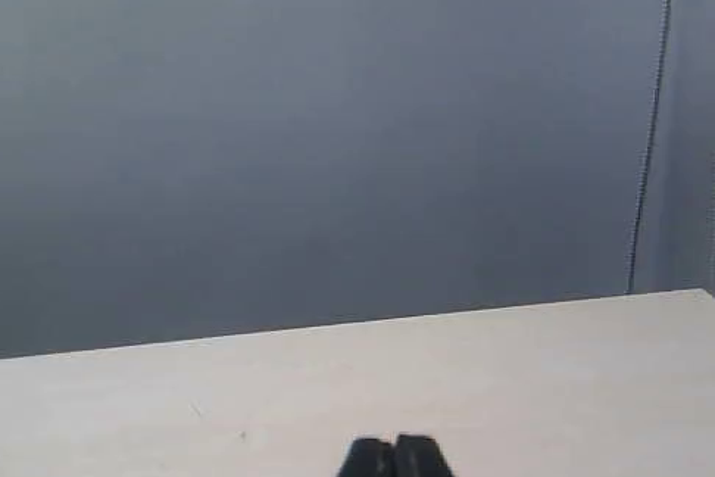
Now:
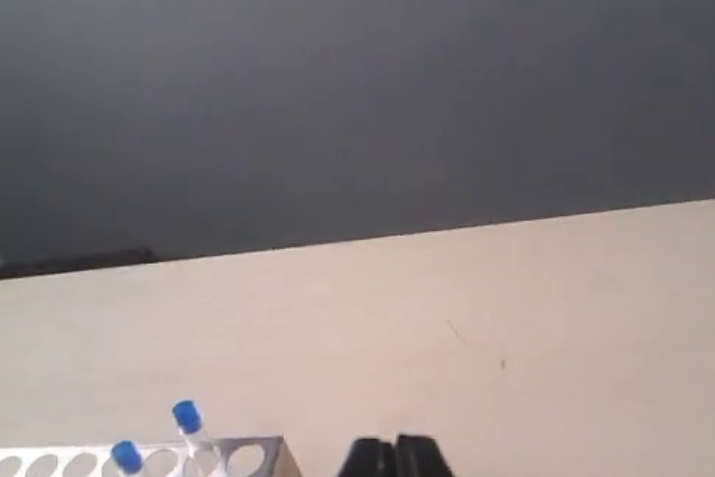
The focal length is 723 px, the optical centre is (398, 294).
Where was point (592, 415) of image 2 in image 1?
[323, 468]
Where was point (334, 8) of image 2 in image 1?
[103, 153]
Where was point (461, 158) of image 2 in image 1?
[222, 303]
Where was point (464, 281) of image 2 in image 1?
[211, 376]
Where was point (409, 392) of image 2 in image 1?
[142, 465]
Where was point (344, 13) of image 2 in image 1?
[113, 159]
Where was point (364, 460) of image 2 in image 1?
on the gripper
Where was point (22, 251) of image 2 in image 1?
out of view
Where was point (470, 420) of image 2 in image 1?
out of view
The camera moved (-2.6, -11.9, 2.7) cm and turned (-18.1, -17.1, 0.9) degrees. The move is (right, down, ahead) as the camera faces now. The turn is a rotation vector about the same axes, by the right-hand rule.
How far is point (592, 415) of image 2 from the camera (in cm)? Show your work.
Match in image 1: (323, 468)
Lens distortion: small
With the camera's turn undone = (323, 468) rotated by (18.1, 17.1, -0.9) degrees = (543, 235)
Disparity in y = 235 - 415 = -180 px
Pixels from centre = 235 - 294 = -59 px
Depth = (focal length · move down - pixels from centre · move ahead) / disparity = (723 · (-11.9) - (-59) · 2.7) / (-180) = (-8603.7 - (-159.3)) / (-180) = -8444.4 / (-180) = 46.9 cm
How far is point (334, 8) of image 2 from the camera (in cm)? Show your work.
Match in image 1: (103, 153)
Lens distortion: small
With the camera's turn undone = (103, 153) rotated by (18.1, 17.1, -0.9) degrees = (312, -85)
Disparity in y = -85 - 8 = -93 px
Pixels from centre = -85 - 294 = -379 px
Depth = (focal length · move down - pixels from centre · move ahead) / disparity = (723 · (-11.9) - (-379) · 2.7) / (-93) = (-8603.7 - (-1023.3)) / (-93) = -7580.4 / (-93) = 81.5 cm
